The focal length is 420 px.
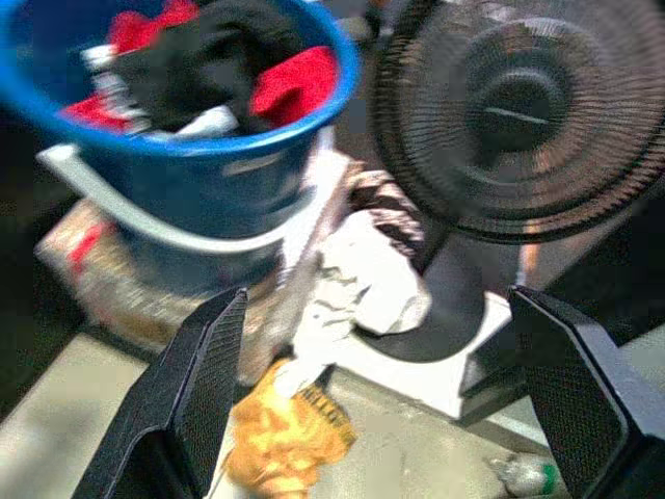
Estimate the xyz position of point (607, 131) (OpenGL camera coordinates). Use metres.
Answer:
(0.306, 0.126, -0.466)

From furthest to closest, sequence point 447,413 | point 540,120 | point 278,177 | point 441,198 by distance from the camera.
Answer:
point 447,413 → point 441,198 → point 540,120 → point 278,177

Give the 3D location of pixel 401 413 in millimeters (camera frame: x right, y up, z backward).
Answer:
(126, -315, -780)

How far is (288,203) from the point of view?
43.5 centimetres

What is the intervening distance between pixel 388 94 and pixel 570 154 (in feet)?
0.745

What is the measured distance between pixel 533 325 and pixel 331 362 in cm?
69.0

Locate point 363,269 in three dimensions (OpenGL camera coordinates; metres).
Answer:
(0.051, -0.044, -0.733)

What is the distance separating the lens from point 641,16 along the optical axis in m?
0.411

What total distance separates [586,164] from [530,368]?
18.78 inches

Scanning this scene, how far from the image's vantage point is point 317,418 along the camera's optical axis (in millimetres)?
693

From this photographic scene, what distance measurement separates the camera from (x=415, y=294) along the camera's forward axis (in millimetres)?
771

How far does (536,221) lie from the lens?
1.748 ft

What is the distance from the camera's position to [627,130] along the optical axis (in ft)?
1.507

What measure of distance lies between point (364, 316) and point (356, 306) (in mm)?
22

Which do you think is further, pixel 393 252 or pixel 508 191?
pixel 393 252

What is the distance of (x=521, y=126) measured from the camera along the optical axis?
487mm

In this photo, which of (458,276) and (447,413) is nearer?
(447,413)

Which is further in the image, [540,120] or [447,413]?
[447,413]

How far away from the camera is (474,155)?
20.59 inches

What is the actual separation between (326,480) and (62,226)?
0.565m

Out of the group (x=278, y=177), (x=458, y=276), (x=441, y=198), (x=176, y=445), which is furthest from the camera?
(x=458, y=276)

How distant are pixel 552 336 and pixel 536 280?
91.9 cm

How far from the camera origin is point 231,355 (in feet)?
0.330
